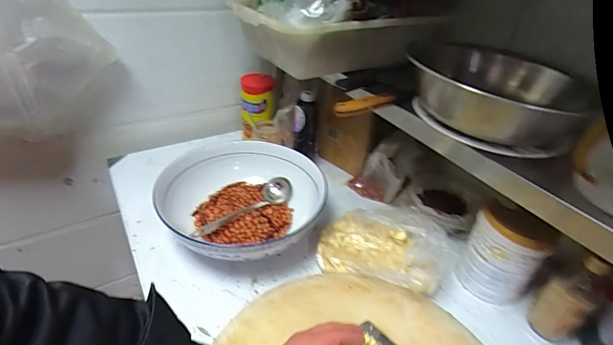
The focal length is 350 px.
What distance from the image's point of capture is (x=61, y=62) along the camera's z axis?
83.7cm

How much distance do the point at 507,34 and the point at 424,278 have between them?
0.628m

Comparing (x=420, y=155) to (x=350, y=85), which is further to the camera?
(x=420, y=155)

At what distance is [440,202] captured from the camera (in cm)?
90.2

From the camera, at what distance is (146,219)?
80.8 centimetres

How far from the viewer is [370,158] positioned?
0.875m

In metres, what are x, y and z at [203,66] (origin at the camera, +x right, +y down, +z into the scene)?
(-0.313, -0.323, 1.061)

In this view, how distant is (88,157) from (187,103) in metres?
0.363

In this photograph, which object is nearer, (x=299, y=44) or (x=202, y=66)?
(x=299, y=44)

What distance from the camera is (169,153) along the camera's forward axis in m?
0.991

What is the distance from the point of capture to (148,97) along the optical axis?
1.195 metres

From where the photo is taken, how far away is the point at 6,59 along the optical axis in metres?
0.734

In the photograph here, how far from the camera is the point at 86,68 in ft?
2.823

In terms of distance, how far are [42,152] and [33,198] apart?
15.9 cm

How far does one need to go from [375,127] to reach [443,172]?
21.4cm

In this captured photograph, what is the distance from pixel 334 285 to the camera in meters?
0.637

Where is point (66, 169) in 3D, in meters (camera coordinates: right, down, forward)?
(-0.691, -0.010, 1.005)

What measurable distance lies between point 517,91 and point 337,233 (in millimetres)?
443

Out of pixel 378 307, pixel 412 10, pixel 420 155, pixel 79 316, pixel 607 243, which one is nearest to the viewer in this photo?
pixel 79 316

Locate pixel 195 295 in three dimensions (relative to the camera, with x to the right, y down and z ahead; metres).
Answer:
(-0.212, 0.234, 0.668)

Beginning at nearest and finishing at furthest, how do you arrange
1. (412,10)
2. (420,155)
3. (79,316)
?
(79,316)
(412,10)
(420,155)

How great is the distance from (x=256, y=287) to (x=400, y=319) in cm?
27.2
